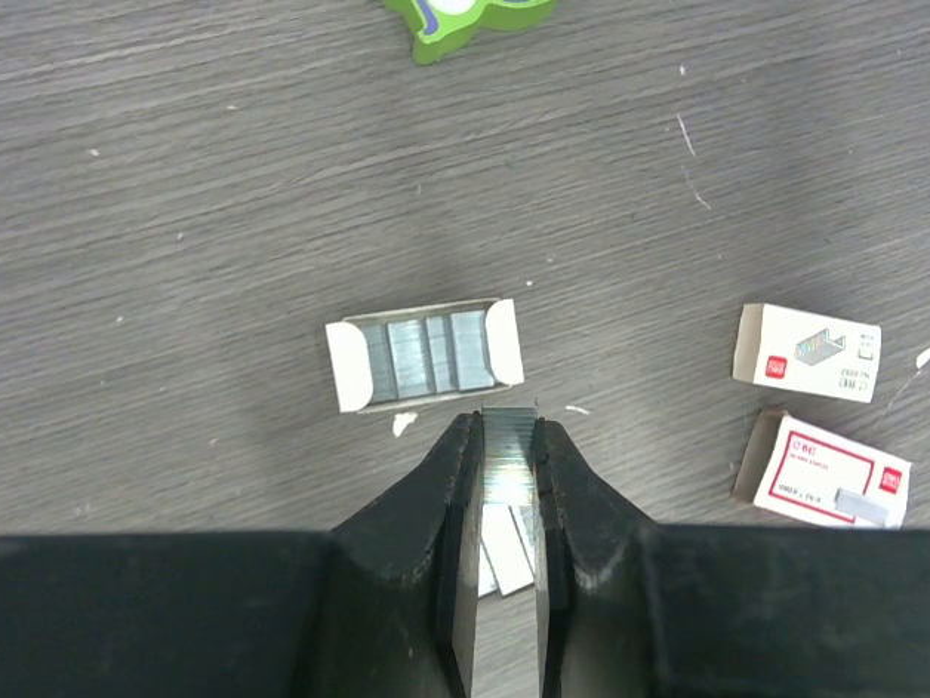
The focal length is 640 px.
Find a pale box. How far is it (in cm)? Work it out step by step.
Location: (804, 351)
Edge pixels: (738, 340), (878, 364)
Size in the image = √((878 − 738)² + (364 − 340)²) = 142 px
True size ≈ 5.8 cm
Depth = focal length × true size ÷ size in the image = 640 × 5.8 ÷ 142 = 26.1 cm
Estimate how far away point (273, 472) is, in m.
0.22
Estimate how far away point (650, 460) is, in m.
0.25
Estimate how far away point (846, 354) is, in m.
0.25
